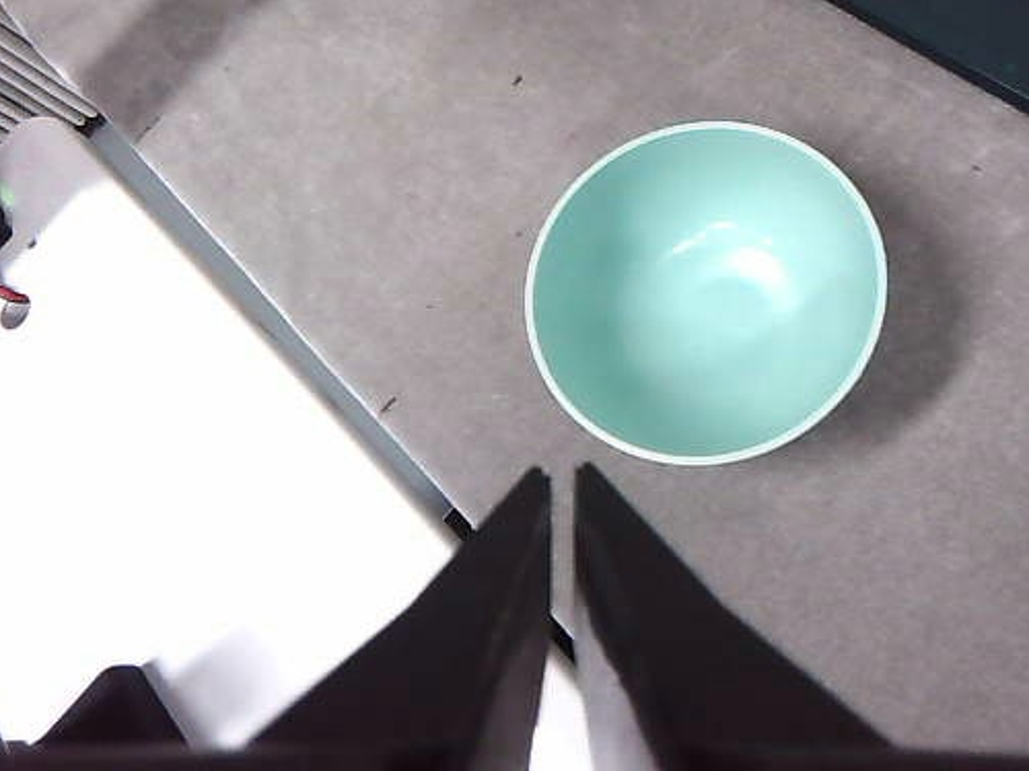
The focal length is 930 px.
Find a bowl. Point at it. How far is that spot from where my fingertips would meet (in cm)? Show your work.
Where the fingertips would meet: at (565, 497), depth ≈ 12.3 cm
Bowl: at (708, 276), depth ≈ 36.4 cm
Ahead = object depth − fingertip depth = 36.4 − 12.3 = 24.1 cm
Right of the fingertips ≈ 5.8 cm
Down from the fingertips ≈ -2.9 cm
Distance = √(ahead² + right² + down²) = √(24.1² + 5.8² + (-2.9)²) = 25.0 cm
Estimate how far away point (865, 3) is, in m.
0.377
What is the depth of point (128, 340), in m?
0.450
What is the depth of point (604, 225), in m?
0.354
